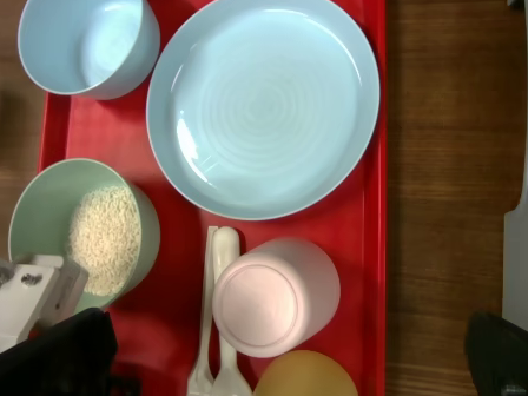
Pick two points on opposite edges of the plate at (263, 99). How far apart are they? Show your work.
Real size ~ 18.5 cm
Edge pixels: (147, 103), (378, 103)
Size in the image = 378 - 147 = 231 px
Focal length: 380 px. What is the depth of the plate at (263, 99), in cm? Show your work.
Distance = focal length * real size / size in the image = 380 * 18.5 / 231 = 30.4 cm
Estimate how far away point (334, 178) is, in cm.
27.9
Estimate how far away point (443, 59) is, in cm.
28.8
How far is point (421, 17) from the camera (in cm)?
29.6
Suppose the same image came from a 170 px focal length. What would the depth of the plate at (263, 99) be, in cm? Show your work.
Distance = focal length * real size / size in the image = 170 * 18.5 / 231 = 13.6 cm
